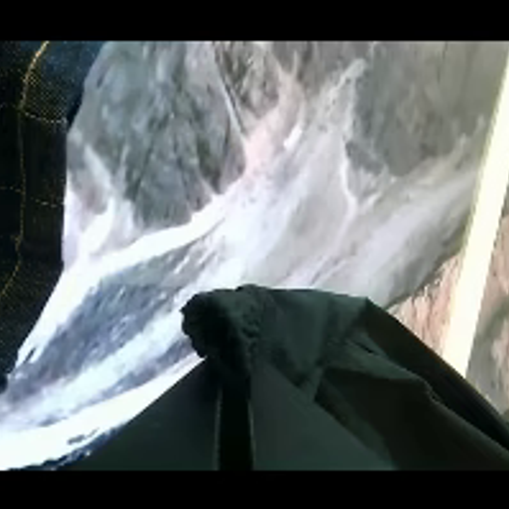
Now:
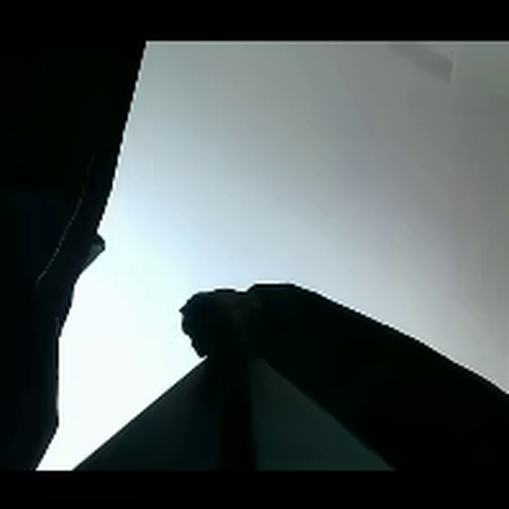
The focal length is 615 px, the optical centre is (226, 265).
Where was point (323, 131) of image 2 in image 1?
out of view
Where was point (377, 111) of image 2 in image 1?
out of view
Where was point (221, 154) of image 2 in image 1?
out of view
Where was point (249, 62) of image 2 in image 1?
out of view
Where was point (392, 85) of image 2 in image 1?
out of view
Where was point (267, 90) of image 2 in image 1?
out of view
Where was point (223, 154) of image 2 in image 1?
out of view
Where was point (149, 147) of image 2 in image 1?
out of view
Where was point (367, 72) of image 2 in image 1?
out of view
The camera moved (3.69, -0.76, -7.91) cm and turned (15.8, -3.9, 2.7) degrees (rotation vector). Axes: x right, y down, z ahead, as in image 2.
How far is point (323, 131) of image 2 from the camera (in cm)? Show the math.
In image 1: out of view, so can't triangulate
Depth ~ 48.0 cm
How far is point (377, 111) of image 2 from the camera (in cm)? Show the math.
In image 1: out of view, so can't triangulate
Depth ~ 50.5 cm
